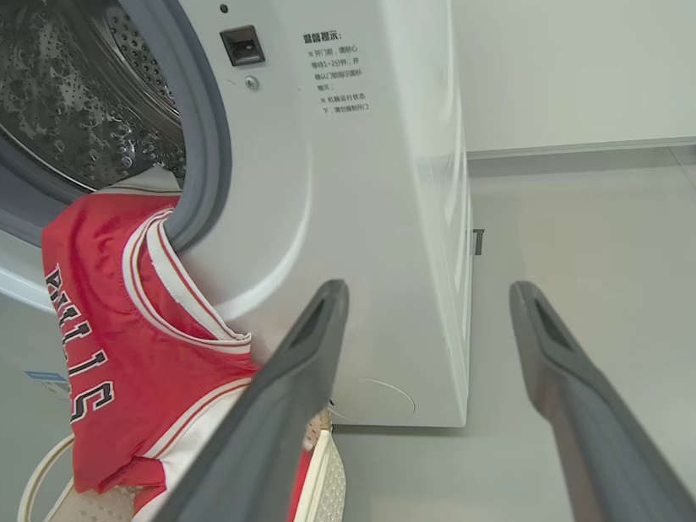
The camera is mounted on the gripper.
Q1. Is the surface at (546, 163) at a shallower depth than the white panel @ (616, 44)? Yes or no?
A1. no

Q2. What is the range offset of the surface at (496, 182) behind the surface at (263, 448)? In mm, please.
A2. about 886mm

Q3. The surface at (435, 77) is how far from the camera? In mm, please.
A3. about 362mm

Q4. What distance is there between the surface at (435, 77) and the white panel @ (616, 44)? In mm, please.
A4. about 575mm

Q5. Would you say the surface at (673, 289) lies more than 1200mm from where the camera is? Yes or no?
A5. no

Q6. Of the surface at (74, 72) and the surface at (92, 313), which has the smaller depth?
A6. the surface at (92, 313)

Q7. If I drew a straight line from the surface at (496, 182) to the surface at (673, 289), how long would it be? In mm, please.
A7. about 474mm

